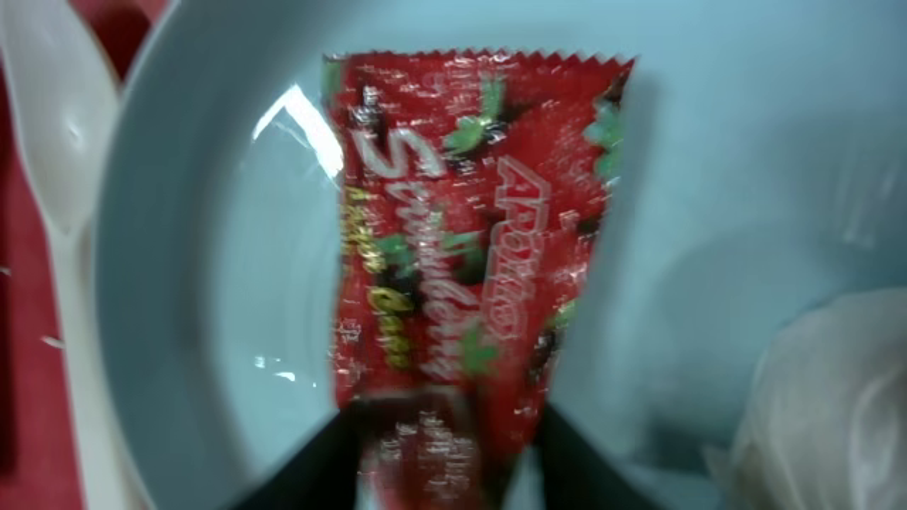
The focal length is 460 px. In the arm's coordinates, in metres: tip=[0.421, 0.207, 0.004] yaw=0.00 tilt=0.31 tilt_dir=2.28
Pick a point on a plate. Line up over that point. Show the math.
Plate: at (754, 228)
Spot straight below the gripper: (448, 422)
Offset right in the image ≈ 0.055 m
Offset up in the image ≈ 0.041 m
Image right, in the arm's axes = (cos(yaw), sin(yaw)) = (cos(0.00), sin(0.00)) = (1.000, 0.000)
Image up, in the arm's axes = (-sin(yaw), cos(yaw)) = (0.000, 1.000)
Move = offset right × image right + offset up × image up = 0.055 × (1.000, 0.000) + 0.041 × (0.000, 1.000) = (0.055, 0.041) m
New position = tip + move = (0.421, 0.207) + (0.055, 0.041) = (0.476, 0.248) m
Length of the move = √(0.055² + 0.041²) = 0.069 m
Lined up before moving (within 0.02 m)? 0.069 ≥ 0.02, so no
